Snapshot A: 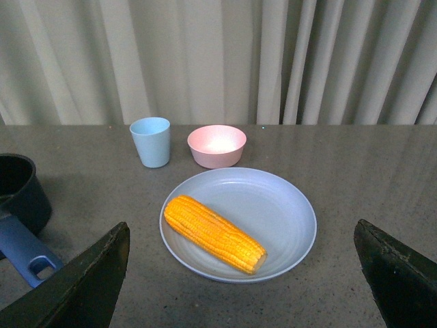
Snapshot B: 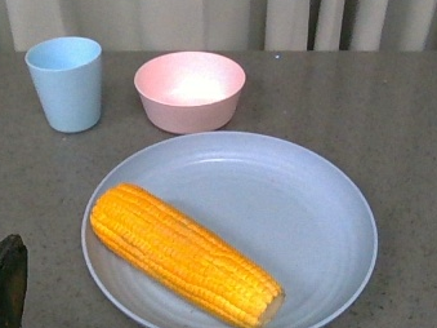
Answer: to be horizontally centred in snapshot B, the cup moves right.
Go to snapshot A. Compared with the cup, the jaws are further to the right in the image.
